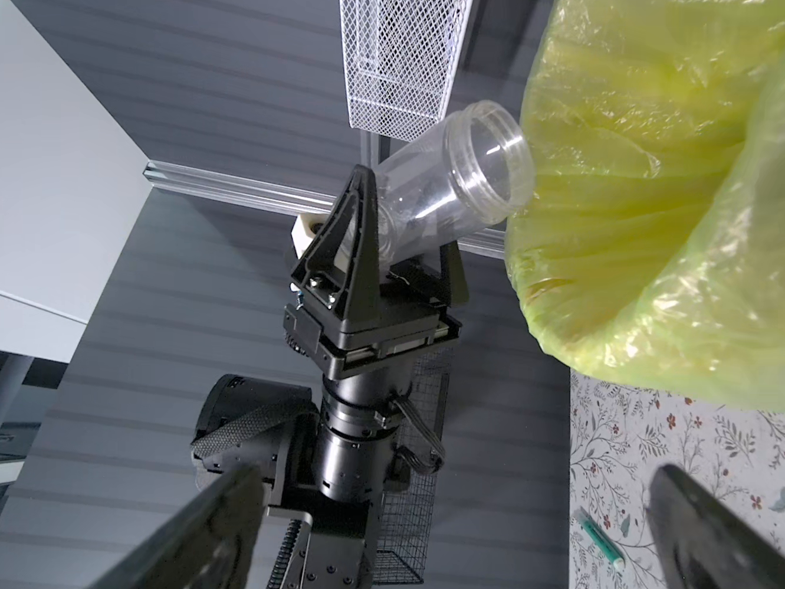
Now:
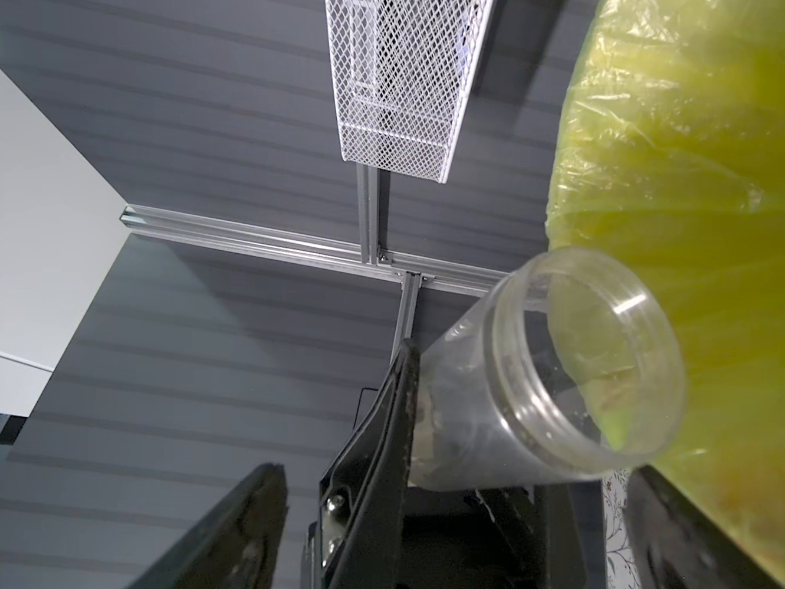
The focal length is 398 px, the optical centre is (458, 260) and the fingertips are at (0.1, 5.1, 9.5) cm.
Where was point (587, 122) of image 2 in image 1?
[540, 106]
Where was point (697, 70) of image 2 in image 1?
[618, 71]
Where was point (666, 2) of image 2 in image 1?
[596, 18]
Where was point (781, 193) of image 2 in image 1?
[674, 164]
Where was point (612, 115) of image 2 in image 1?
[558, 102]
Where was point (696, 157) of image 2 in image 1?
[616, 136]
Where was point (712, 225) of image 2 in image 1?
[626, 186]
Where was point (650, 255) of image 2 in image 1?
[580, 208]
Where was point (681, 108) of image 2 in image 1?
[607, 98]
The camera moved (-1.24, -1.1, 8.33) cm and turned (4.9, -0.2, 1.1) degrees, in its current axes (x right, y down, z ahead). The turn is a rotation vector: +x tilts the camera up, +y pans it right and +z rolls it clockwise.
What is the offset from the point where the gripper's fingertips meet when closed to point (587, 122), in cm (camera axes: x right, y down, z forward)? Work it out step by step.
Match in image 1: (540, 106)
Lens distortion: small
Without the rotation = (540, 106) rotated by (-4.9, 0.2, -1.1) degrees = (537, 142)
Parallax in x = 537 - 587 = -50 px
Pixels from centre = 537 - 458 = 79 px
Depth = (focal length * move right - pixels from centre * move ahead) / parallax = (398 * (-1.24) - 79 * 8.33) / (-50) = (-493.52 - 658.07) / (-50) = -1151.59 / (-50) = 23.0 cm
Right of the camera ~ 7.5 cm
Down from the camera ~ -7.5 cm
Offset = (right, down, depth) - fingertips = (7.5, -7.5, 23.0) - (0.1, 5.1, 9.5) = (7.4, -12.6, 13.5) cm
Between the fingers? no
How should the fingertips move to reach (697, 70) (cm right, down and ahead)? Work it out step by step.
Match in image 1: (618, 71)
Lens distortion: small
Without the rotation = (618, 71) rotated by (-4.9, 0.2, -1.1) degrees = (611, 108)
Parallax in x = 611 - 697 = -86 px
Pixels from centre = 611 - 458 = 153 px
Depth = (focal length * move right - pixels from centre * move ahead) / parallax = (398 * (-1.24) - 153 * 8.33) / (-86) = (-493.52 - 1274.49) / (-86) = -1768.01 / (-86) = 20.6 cm
Right of the camera ~ 12.5 cm
Down from the camera ~ -9.2 cm
Offset = (right, down, depth) - fingertips = (12.5, -9.2, 20.6) - (0.1, 5.1, 9.5) = (12.4, -14.3, 11.1) cm
Between the fingers? no
